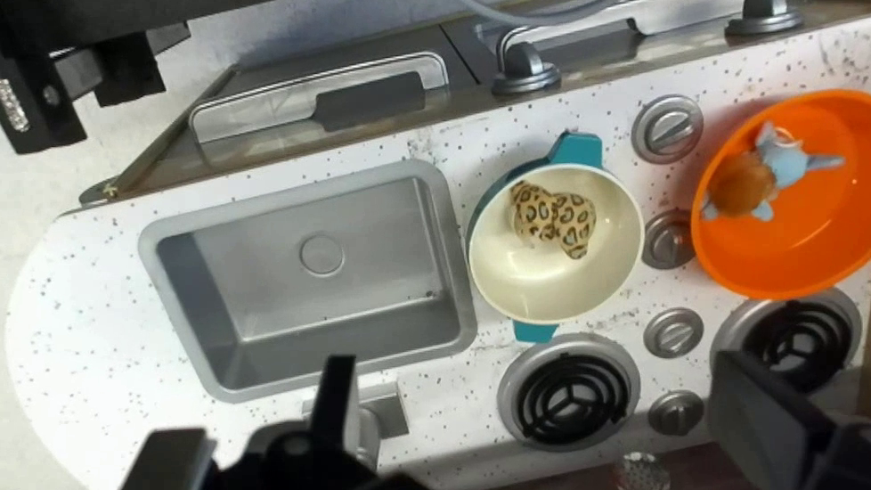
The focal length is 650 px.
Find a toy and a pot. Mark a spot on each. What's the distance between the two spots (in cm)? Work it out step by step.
Toy: pixel (557, 217), depth ≈ 45.0 cm
Pot: pixel (543, 294), depth ≈ 47.6 cm
Difference across the image ≈ 5.3 cm
Depth difference = 47.6 - 45.0 = 2.6 cm
Distance = sqrt(difference across the image^2 + depth difference^2) = sqrt(5.3^2 + 2.6^2) = 5.9 cm
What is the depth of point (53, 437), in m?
0.607
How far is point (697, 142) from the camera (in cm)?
49.1
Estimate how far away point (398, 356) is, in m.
0.578
